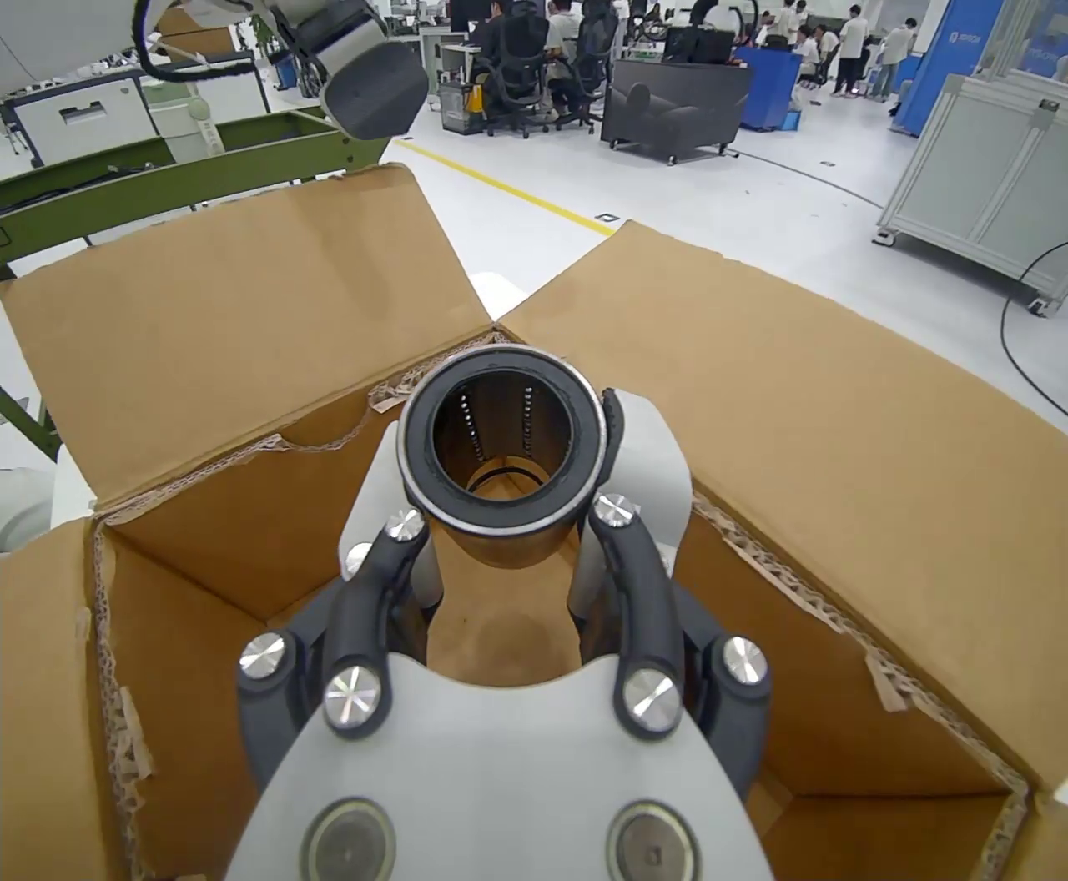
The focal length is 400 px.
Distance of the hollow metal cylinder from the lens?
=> 123 mm
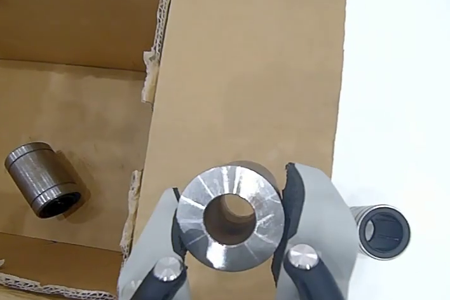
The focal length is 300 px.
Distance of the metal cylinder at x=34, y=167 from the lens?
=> 314 mm
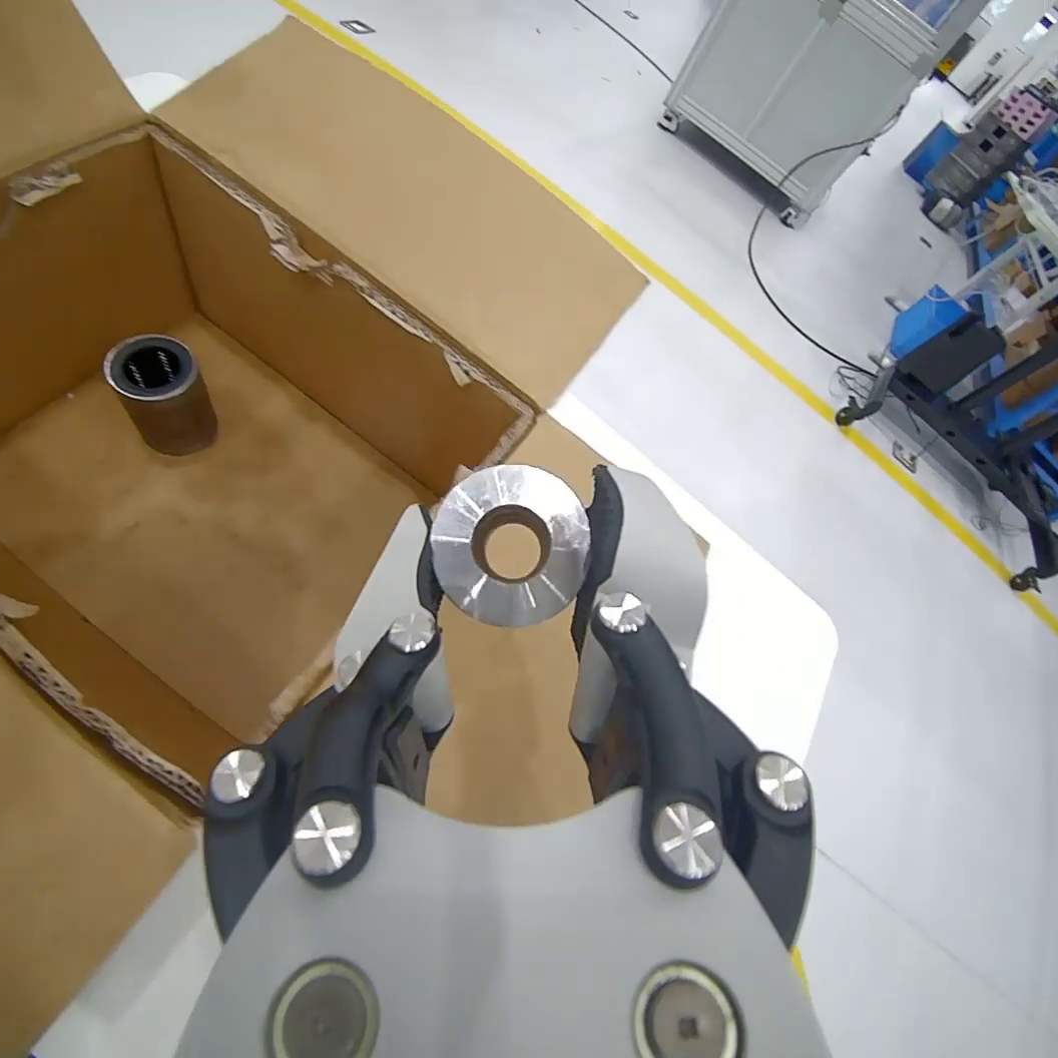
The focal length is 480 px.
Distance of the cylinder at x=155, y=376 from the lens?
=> 311 mm
